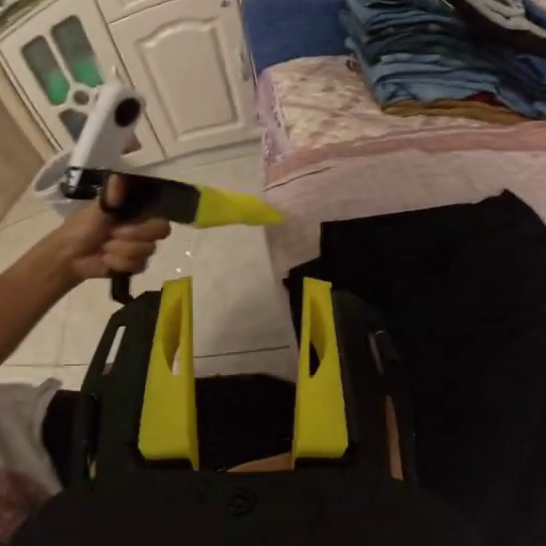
**Question:** distance from camera to the spot at 433,234 (meters)?
**Answer:** Looks like 0.288m.

**Question:** What is the depth value of the spot at 323,186 (meters)?
**Answer:** That's 0.396m.

**Question:** Given the spot at 175,146 and the spot at 427,421, return the one closer to the camera.
**Answer:** Looks like the spot at 427,421.

**Question:** Does the spot at 224,175 lie beyond 3m of the camera? Yes or no?
**Answer:** No

**Question:** The spot at 241,142 is how far from the camera (meters)?
**Answer:** Approximately 1.389m.

**Question:** Compute the depth of the spot at 240,410 in camera coordinates. Measure in meters.
**Answer:** 0.240m, roughly.

**Question:** Give an estimate of the distance between the spot at 323,186 and the spot at 175,146. Measure in meters.
**Answer:** My estimate is 1.244m.

